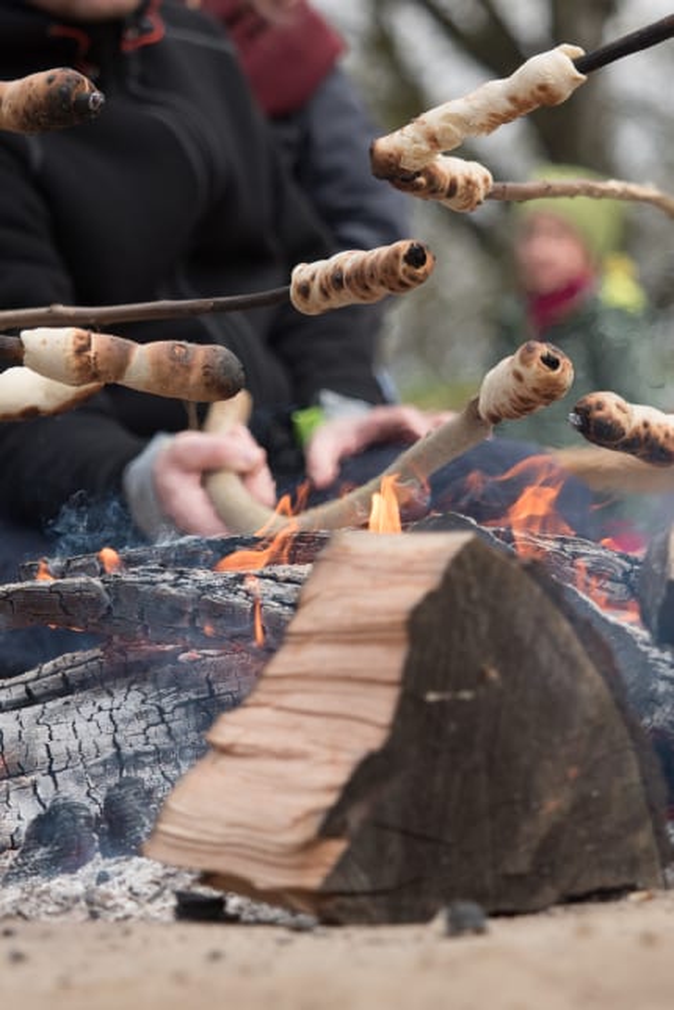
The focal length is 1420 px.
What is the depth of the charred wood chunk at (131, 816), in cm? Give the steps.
Endpoints: (128, 776), (128, 855)
Physical size ≈ 11.1 cm
Size in pixels = 855 − 776 = 79 px
Depth = focal length × physical size ÷ size in pixels = 1420 × 11.1 ÷ 79 = 199.5 cm
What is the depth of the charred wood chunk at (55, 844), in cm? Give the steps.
Endpoints: (3, 880), (87, 805)
Physical size ≈ 15.7 cm
Size in pixels = √((87 − 3)² + (880 − 805)²) = 113 px
Depth = focal length × physical size ÷ size in pixels = 1420 × 15.7 ÷ 113 = 197.3 cm
